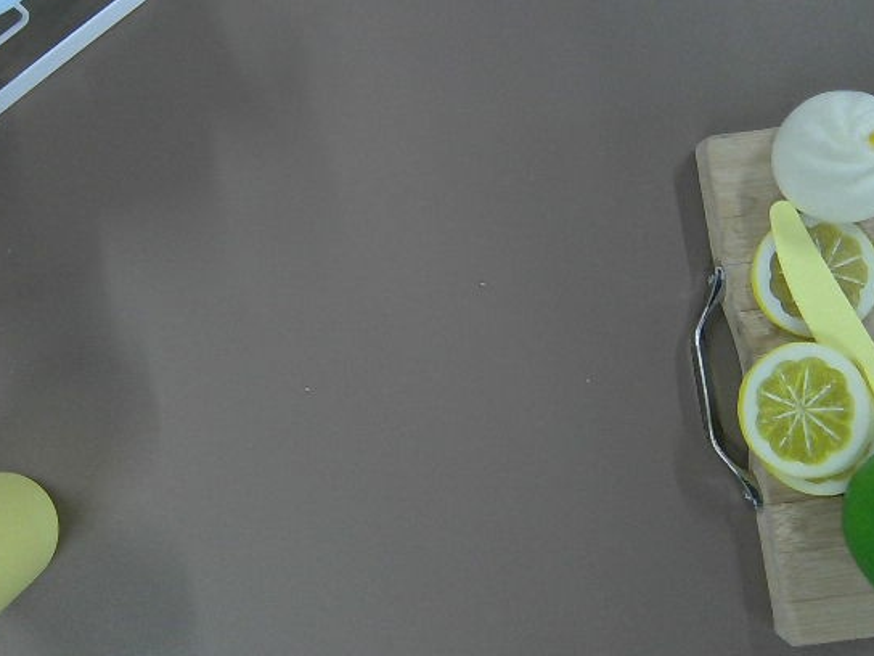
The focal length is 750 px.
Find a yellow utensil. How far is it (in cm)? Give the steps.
Position in the image: (826, 299)
Endpoints: (814, 338), (855, 313)
Apparent size = √((855 - 814)² + (338 - 313)²) = 48 px
True size ≈ 2.1 cm
Depth = focal length × true size / apparent size = 750 × 2.1 / 48 = 32.8 cm
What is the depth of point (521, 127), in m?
0.373
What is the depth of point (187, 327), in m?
0.372
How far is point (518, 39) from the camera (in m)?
0.377
